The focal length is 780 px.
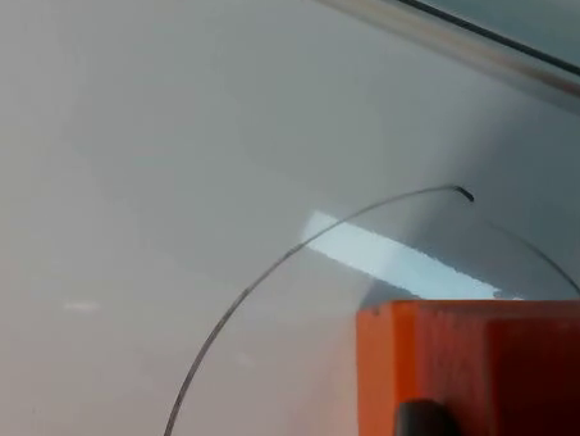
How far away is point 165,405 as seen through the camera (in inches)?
7.99

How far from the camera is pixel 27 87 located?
0.700ft

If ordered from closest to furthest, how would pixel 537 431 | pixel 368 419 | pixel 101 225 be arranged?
pixel 537 431
pixel 368 419
pixel 101 225

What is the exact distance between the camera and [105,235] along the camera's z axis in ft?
0.685

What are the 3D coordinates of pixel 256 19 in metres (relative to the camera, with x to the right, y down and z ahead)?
(-0.009, -0.054, 0.219)

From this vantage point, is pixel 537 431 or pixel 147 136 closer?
pixel 537 431

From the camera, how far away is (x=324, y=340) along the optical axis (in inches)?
8.14

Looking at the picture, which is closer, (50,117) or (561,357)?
(561,357)

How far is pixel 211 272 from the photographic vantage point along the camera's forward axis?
0.683ft

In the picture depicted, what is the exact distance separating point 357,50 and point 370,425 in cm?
10.1

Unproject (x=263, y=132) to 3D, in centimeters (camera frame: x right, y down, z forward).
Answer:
(-0.7, -2.3, 21.4)

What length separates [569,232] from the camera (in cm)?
21.4

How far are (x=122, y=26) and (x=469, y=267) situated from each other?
0.375 ft

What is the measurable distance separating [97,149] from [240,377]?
71 millimetres

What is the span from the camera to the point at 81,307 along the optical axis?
0.206 m

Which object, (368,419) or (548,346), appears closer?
(548,346)

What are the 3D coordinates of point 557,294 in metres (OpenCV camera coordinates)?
(0.073, 0.021, 0.211)

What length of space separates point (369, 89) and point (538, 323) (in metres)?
0.126

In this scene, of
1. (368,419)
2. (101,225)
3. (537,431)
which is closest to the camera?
(537,431)

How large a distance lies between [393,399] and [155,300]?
76mm

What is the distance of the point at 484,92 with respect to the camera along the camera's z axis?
0.219 meters

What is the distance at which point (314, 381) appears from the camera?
0.673 ft

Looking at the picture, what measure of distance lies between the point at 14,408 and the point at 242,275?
66 millimetres
